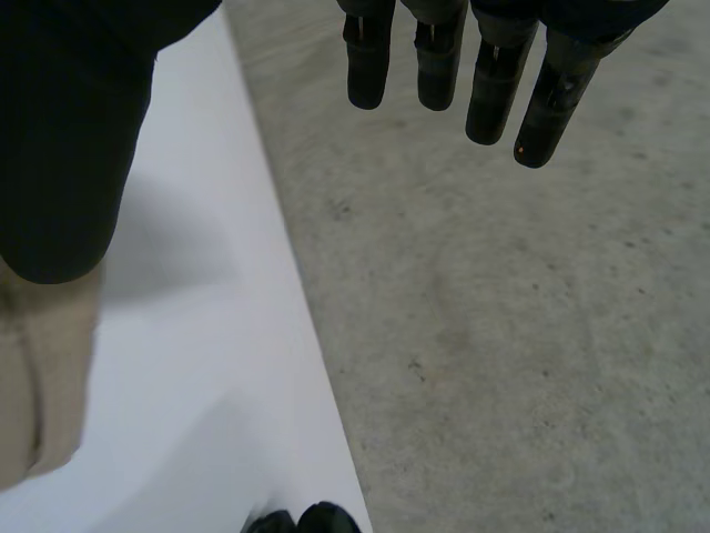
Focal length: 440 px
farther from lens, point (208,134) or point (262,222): point (262,222)
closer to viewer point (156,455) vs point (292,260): point (156,455)
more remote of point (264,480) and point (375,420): point (375,420)
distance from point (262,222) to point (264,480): 249 millimeters
